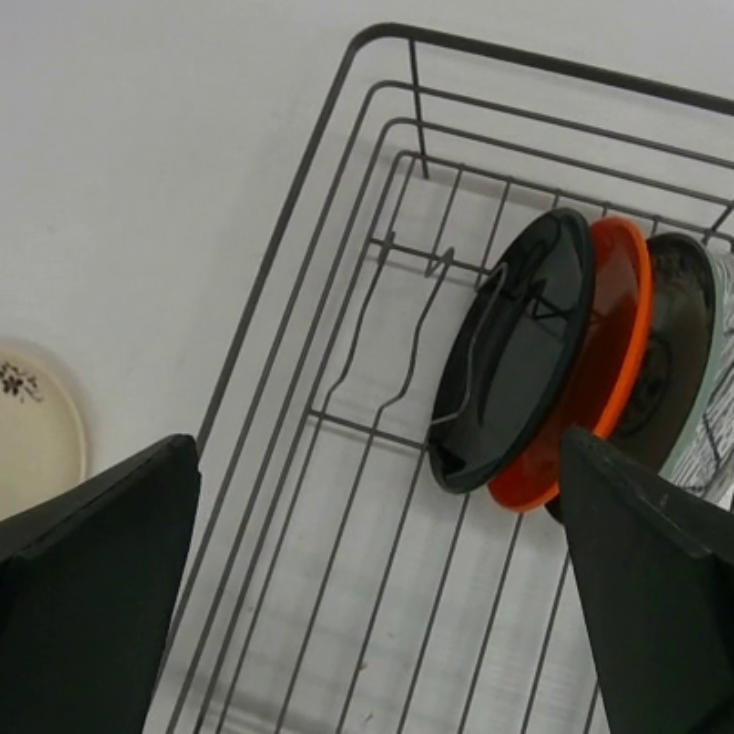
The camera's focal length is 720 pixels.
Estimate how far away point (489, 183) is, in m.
0.461
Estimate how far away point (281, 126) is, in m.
0.479
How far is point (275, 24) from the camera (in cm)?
49.9
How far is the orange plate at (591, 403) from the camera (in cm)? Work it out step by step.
True size ≈ 13.1 cm
Opposite edges: (531, 509), (641, 234)
Size in the image = √((641 − 531)² + (509 − 234)²) = 296 px
Distance from the camera = focal length × true size ÷ size in the image = 720 × 13.1 ÷ 296 = 31.9 cm
